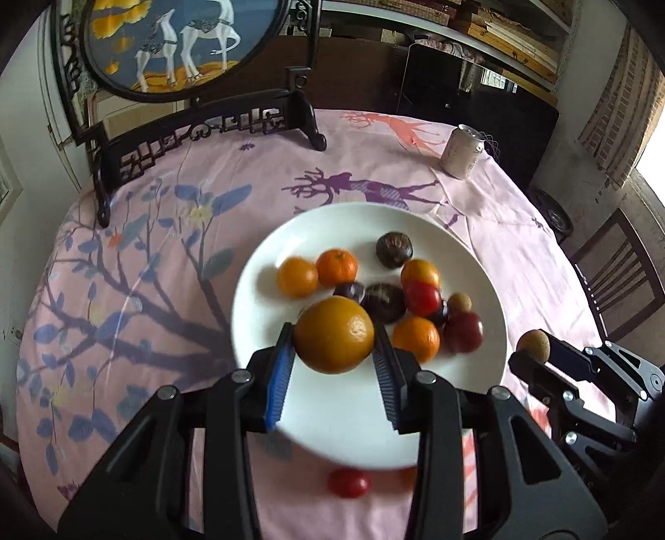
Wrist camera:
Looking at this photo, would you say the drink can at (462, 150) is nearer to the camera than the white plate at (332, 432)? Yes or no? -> No.
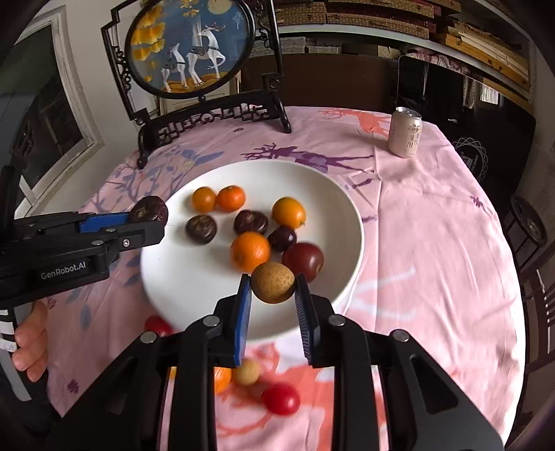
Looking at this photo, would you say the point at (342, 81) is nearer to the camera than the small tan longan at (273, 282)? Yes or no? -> No.
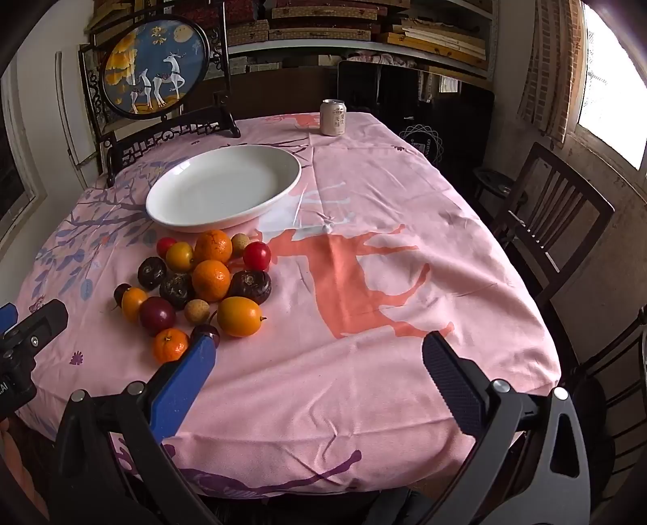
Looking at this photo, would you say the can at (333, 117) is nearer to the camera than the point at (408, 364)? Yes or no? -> No.
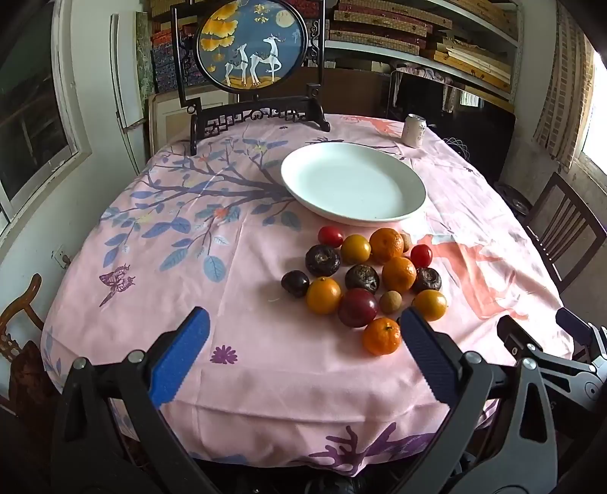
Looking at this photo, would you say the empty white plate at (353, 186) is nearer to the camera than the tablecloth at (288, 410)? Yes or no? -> No.
